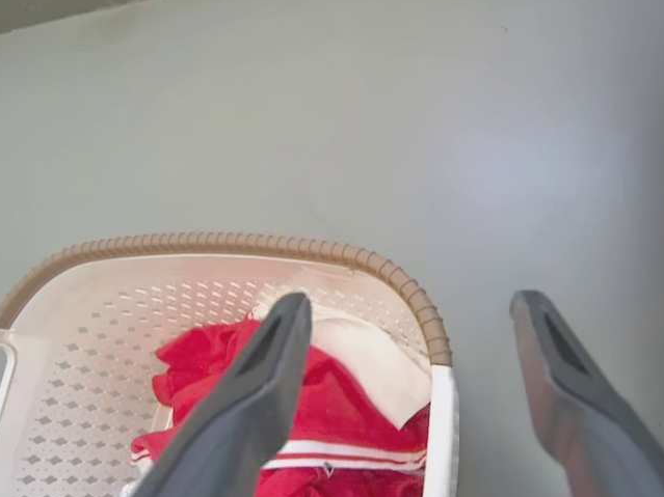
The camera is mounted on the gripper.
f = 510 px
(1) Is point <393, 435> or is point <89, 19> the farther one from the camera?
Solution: Probably point <89, 19>.
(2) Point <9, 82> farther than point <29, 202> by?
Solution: 5.5 inches behind.
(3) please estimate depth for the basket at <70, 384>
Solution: It's 13.4 inches away.
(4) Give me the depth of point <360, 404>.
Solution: 12.1 inches or so.
